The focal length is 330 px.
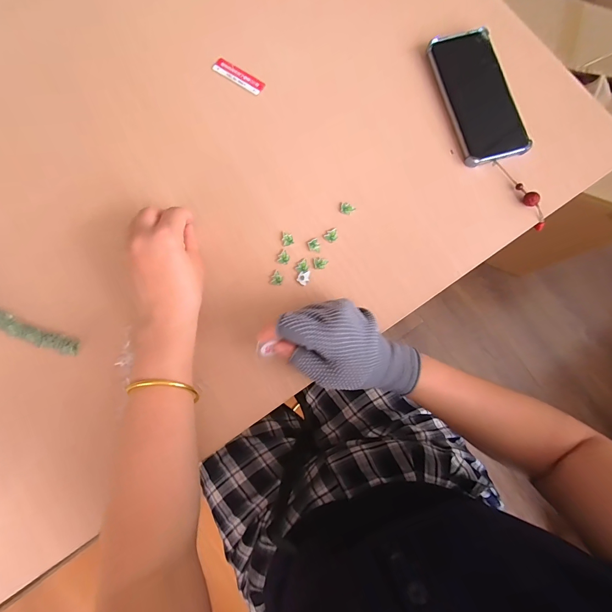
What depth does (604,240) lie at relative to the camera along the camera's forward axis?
1.06 m

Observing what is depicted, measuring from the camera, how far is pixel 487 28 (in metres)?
0.41

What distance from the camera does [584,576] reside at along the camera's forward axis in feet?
0.65

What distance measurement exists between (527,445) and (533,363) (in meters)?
0.89

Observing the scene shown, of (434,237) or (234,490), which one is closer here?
(434,237)

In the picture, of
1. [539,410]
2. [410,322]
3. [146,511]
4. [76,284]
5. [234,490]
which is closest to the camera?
[146,511]

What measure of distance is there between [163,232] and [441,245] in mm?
300

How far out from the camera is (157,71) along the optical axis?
0.42 meters

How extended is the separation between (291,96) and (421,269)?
26.5 cm

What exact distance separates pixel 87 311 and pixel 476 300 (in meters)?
1.10

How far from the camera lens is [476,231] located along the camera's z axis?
0.39 meters

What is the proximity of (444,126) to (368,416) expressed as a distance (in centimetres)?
40.8

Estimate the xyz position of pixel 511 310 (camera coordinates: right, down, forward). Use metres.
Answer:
(0.677, 0.015, 1.102)

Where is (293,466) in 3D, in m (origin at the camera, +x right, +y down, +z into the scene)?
(-0.019, 0.242, 0.506)

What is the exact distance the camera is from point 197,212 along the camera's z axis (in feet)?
1.28

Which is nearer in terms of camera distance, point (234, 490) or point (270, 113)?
point (270, 113)

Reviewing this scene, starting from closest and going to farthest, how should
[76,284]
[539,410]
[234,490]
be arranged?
[539,410]
[76,284]
[234,490]

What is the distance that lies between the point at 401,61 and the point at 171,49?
0.29 meters

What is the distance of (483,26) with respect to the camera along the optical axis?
1.353ft

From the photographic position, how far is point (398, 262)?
391 mm

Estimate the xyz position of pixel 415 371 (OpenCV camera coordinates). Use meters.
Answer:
(0.105, 0.063, 0.322)

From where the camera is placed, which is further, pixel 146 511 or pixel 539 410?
pixel 539 410

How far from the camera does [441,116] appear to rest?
0.41m
